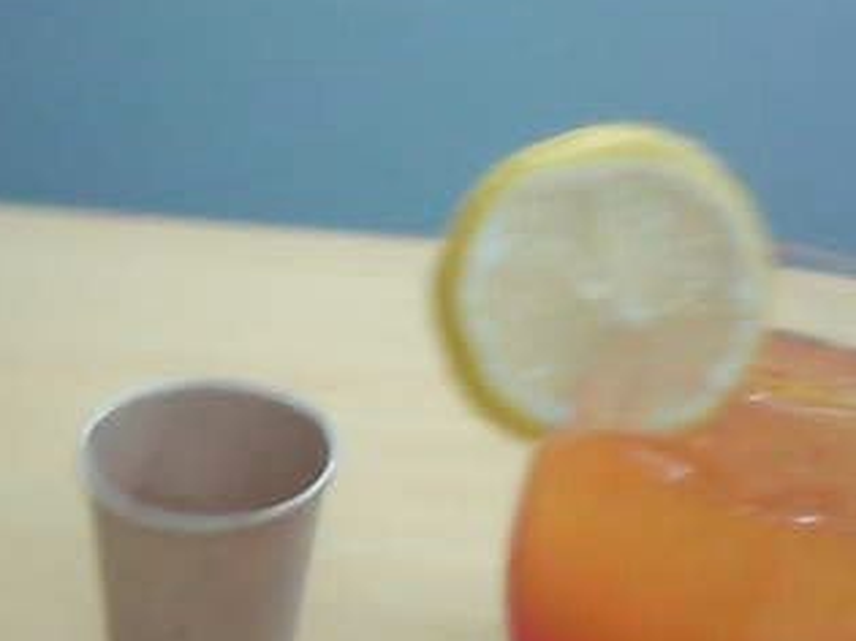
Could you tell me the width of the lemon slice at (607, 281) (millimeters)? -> 54 mm.
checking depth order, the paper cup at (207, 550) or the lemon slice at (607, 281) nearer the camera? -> The lemon slice.
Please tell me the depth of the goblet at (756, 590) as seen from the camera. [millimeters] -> 178 mm.
